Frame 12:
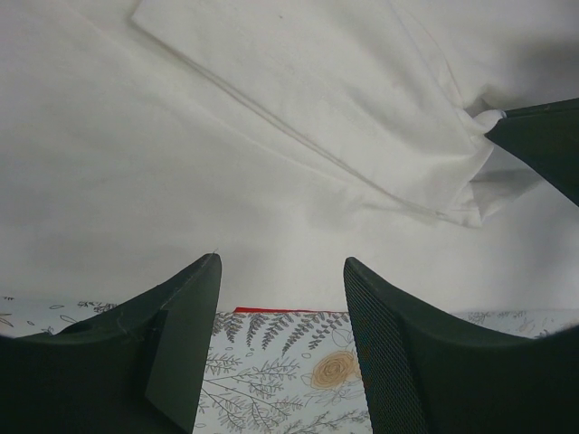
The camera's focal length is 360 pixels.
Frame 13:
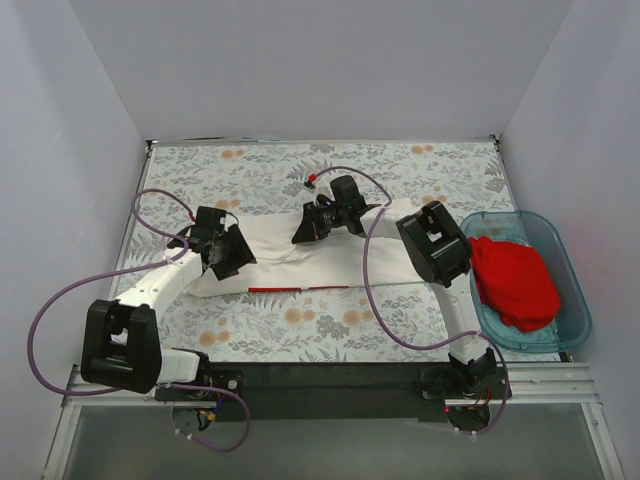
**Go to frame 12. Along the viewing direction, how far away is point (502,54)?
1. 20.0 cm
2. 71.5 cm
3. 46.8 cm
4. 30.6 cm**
1

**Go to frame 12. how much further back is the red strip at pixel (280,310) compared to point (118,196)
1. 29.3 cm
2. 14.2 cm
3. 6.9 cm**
3

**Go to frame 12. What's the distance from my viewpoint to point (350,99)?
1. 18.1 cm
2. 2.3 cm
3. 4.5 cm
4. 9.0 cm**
1

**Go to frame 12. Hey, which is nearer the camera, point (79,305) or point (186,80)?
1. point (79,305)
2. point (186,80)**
2

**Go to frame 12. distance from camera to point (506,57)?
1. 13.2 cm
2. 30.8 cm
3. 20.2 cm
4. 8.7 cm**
3

